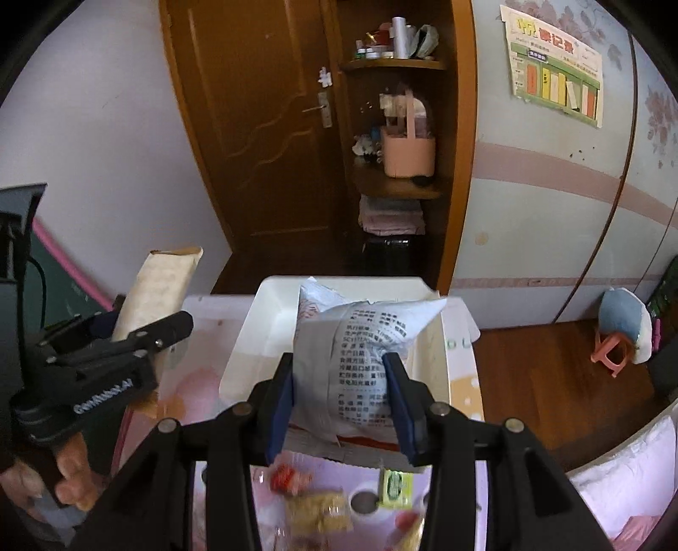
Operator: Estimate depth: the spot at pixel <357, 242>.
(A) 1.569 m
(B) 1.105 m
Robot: A
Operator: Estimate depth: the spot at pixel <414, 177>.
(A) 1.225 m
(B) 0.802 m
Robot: B
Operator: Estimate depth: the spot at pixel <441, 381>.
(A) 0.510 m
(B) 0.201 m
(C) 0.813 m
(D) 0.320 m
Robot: D
